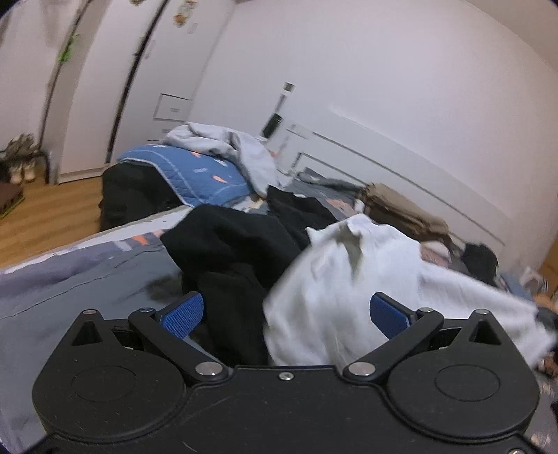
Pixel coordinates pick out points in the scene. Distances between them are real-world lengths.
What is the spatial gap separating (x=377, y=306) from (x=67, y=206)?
1.60m

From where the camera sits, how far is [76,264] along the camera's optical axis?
30.4 centimetres

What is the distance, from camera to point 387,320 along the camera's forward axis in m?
0.12

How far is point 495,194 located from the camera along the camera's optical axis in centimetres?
149.2

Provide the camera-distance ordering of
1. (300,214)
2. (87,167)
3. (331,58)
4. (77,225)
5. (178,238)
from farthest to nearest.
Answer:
(331,58)
(87,167)
(77,225)
(300,214)
(178,238)

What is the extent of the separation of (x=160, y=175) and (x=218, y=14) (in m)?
1.82

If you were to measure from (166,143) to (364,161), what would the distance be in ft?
4.26

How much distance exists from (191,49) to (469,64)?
2.16m

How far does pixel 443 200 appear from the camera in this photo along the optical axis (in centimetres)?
160.6

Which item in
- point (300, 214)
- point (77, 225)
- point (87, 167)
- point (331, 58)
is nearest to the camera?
point (300, 214)

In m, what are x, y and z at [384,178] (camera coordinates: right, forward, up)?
(0.677, 1.692, 0.355)

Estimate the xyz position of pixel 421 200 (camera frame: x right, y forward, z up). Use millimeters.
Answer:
(947, 1653, 207)

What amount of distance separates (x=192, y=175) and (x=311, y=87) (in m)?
1.41

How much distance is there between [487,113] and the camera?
1.37 meters

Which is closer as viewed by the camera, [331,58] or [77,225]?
[77,225]

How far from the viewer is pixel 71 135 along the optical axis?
3.563 feet

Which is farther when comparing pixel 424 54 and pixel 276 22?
pixel 276 22

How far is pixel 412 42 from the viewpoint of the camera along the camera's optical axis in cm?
140.2

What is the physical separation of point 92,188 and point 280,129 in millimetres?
1415

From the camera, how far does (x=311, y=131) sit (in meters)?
1.78

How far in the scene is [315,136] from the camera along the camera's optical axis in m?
1.77

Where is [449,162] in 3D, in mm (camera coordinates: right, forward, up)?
(1171, 1560, 481)

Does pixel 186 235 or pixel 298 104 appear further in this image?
pixel 298 104
